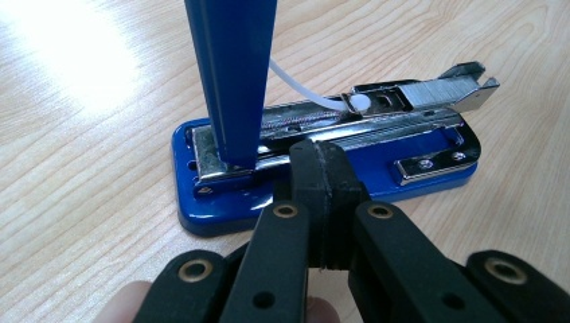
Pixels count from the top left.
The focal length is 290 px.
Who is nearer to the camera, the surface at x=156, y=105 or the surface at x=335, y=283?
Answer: surface at x=335, y=283
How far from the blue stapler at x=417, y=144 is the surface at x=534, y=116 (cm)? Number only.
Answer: 10
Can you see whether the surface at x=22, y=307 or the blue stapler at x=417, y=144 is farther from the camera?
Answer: blue stapler at x=417, y=144
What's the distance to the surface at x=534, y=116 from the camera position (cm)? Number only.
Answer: 17
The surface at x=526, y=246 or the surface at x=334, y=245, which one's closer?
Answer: surface at x=334, y=245
